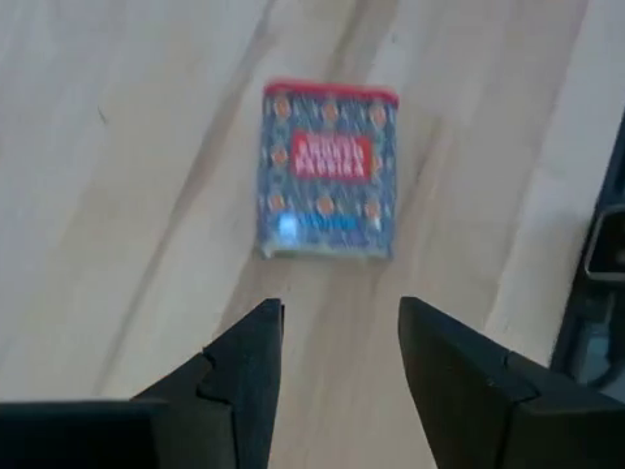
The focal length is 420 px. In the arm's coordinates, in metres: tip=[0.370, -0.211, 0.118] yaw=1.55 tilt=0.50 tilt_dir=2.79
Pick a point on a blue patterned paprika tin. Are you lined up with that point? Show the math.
Blue patterned paprika tin: pixel (328, 125)
Where the gripper would land: (280, 300)
Error right in the picture ≈ 0.017 m
Error up in the picture ≈ 0.081 m
Picture right, in the arm's axes = (cos(yaw), sin(yaw)) = (cos(1.55), sin(1.55)) = (0.021, 1.000)
Picture up, in the arm's axes = (-sin(yaw), cos(yaw)) = (-1.000, 0.021)
Move = error right × picture right + error up × picture up = 0.017 × (0.021, 1.000) + 0.081 × (-1.000, 0.021) = (-0.081, 0.019) m
Goal = tip + move = (0.370, -0.211) + (-0.081, 0.019) = (0.289, -0.192) m
Distance to move = √((-0.081)² + 0.019²) = 0.083 m
Lined up (within 0.02 m)? 0.083 ≥ 0.02, so no
